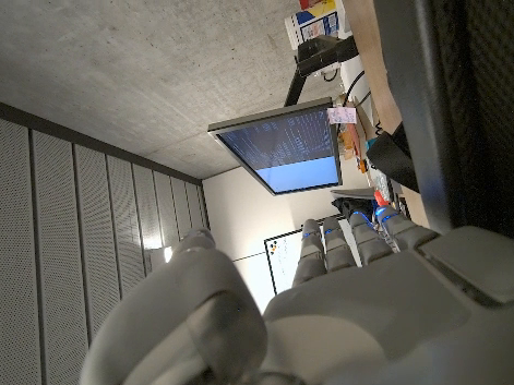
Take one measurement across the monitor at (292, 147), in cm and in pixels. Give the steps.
Physical size ≈ 35.2 cm
Opposite edges: (235, 157), (336, 140)
Size in pixels = sqrt((336 - 235)^2 + (157 - 140)^2) = 102 px
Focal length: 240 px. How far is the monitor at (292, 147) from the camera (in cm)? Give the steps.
Distance from the camera = focal length * physical size / size in pixels = 240 * 35.2 / 102 = 82.8 cm
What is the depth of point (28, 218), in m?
1.147
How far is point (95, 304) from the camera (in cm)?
133.2
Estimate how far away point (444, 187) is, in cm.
11.3
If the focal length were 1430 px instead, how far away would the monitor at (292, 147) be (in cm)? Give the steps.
Distance from the camera = focal length * physical size / size in pixels = 1430 * 35.2 / 102 = 493.5 cm
